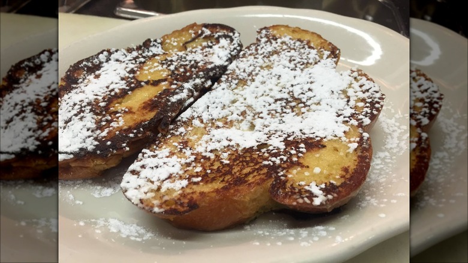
**Say the depth of the french toast slice at (263, 139). Give it in centimeters.**
29.1

